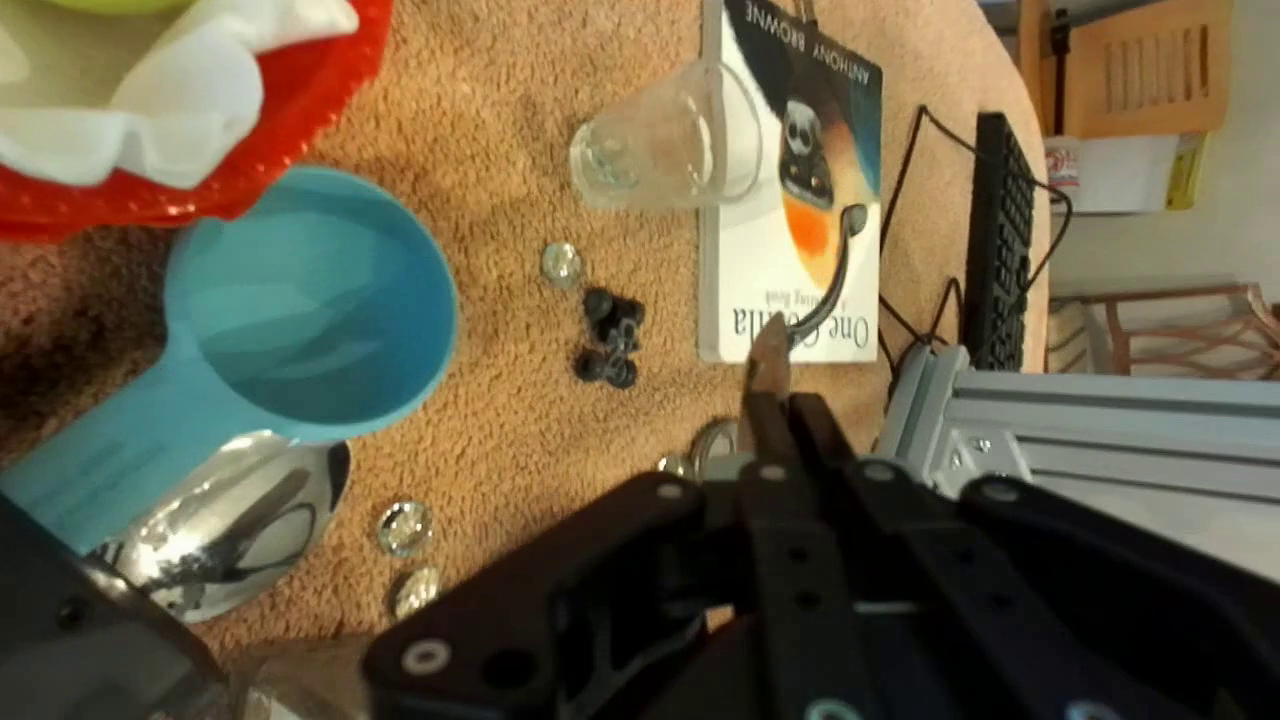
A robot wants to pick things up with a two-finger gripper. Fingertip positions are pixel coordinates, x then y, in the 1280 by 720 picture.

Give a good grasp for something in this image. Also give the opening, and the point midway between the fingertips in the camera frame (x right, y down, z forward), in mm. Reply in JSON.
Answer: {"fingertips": [[547, 309], [660, 356]], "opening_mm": 67, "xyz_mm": [-15, -12, 300]}

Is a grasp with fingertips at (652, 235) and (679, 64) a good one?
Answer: Yes

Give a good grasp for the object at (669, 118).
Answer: [[641, 47], [686, 239]]

